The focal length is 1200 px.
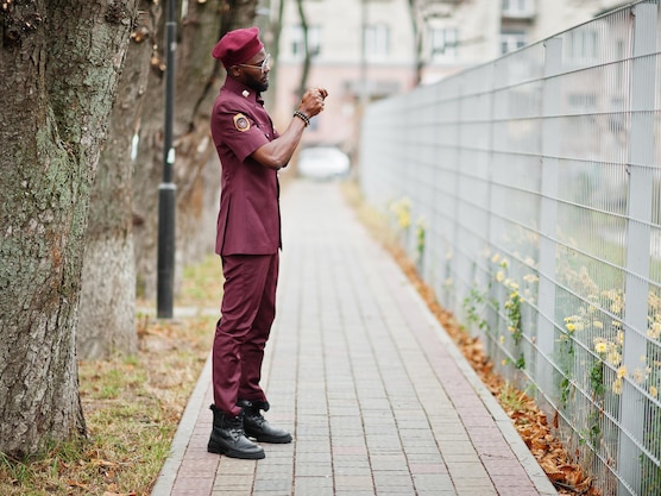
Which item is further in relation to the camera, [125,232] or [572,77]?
[125,232]

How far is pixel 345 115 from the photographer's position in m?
62.0

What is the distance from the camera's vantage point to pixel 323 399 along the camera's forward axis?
7.60 metres

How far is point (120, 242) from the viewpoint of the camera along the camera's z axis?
909cm

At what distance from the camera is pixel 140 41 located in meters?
9.01

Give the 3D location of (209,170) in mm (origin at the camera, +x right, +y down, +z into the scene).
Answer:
(-1624, -1040, 16125)

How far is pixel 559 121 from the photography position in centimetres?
689

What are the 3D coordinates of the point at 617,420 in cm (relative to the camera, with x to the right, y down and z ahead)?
(129, 78, 539)

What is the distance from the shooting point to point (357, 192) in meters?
37.2

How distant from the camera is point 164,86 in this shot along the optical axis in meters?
11.0

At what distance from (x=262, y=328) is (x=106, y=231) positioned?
3002 mm

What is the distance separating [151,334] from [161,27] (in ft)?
10.8

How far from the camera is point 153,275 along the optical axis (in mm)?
12048

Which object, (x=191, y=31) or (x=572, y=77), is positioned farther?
(x=191, y=31)

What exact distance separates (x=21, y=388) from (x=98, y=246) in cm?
328

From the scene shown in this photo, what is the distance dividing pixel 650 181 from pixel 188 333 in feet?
19.1

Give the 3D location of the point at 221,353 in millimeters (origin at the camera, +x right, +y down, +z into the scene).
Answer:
(-545, 530, 6005)

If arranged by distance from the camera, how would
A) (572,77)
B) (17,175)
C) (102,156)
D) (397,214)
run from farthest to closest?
1. (397,214)
2. (102,156)
3. (572,77)
4. (17,175)

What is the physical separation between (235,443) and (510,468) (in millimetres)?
1380

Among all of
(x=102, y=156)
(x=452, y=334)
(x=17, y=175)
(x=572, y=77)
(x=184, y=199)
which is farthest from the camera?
(x=184, y=199)

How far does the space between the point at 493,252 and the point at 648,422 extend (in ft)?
14.1

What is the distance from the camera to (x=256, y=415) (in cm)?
641

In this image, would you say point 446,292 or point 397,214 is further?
point 397,214
